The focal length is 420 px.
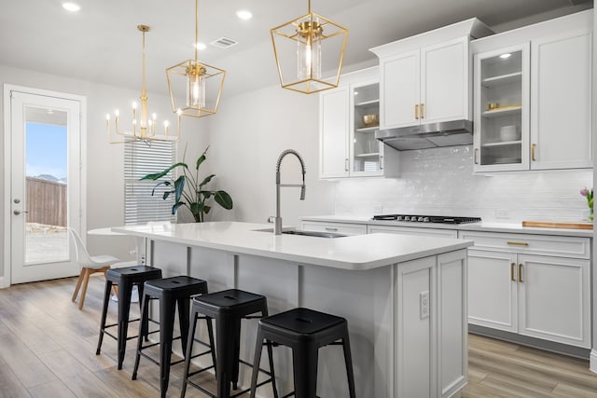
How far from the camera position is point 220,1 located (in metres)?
3.81

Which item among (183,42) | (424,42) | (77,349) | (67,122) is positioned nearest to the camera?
(77,349)

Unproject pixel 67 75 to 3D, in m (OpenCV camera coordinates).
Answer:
(-3.16, -1.70, 5.73)

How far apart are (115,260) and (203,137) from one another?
10.4 ft

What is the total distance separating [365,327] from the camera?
2.01 m

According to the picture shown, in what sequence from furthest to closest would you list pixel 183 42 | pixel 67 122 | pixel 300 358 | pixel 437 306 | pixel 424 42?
pixel 67 122 → pixel 183 42 → pixel 424 42 → pixel 437 306 → pixel 300 358

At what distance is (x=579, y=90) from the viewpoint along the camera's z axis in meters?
3.14

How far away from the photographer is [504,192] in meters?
3.93

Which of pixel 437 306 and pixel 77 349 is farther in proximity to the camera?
pixel 77 349

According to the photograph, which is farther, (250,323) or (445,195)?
(445,195)

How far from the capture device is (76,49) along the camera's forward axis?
4.99m

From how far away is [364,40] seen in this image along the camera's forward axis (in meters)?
4.51

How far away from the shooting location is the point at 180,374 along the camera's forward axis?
9.13 ft

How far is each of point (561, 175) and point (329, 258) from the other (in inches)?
111

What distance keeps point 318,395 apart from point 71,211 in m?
4.99

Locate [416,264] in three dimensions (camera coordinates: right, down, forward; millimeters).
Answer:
(567, 314, 2010)

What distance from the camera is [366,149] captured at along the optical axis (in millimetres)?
4668

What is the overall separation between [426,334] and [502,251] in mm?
1621

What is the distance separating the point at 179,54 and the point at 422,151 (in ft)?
10.4

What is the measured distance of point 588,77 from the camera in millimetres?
3109

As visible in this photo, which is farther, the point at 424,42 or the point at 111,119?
the point at 111,119

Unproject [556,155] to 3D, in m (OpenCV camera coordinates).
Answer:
(2.01, -0.34, 3.26)

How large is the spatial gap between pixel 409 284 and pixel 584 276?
5.90ft
